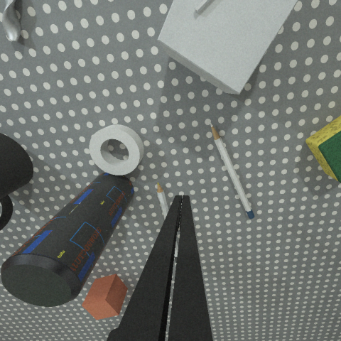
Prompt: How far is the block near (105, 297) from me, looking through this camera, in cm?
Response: 30

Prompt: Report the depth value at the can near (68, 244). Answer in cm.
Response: 14

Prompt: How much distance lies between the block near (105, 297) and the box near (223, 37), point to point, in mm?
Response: 366

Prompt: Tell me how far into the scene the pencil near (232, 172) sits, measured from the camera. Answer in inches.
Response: 8

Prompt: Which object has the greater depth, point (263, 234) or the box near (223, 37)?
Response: point (263, 234)

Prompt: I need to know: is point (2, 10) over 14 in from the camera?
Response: nope

